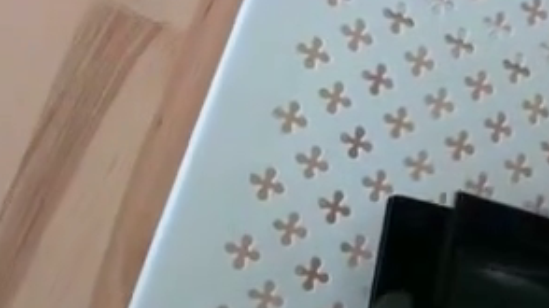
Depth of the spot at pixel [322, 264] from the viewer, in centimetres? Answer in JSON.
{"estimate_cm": 13.6}
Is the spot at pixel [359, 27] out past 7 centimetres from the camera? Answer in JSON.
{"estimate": true}
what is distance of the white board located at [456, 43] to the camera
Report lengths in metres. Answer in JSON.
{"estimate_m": 0.145}
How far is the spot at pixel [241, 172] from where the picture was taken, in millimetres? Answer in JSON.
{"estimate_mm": 138}
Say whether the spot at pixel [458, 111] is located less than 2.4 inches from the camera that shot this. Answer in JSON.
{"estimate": false}
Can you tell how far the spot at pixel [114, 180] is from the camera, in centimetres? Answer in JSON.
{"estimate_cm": 29.1}
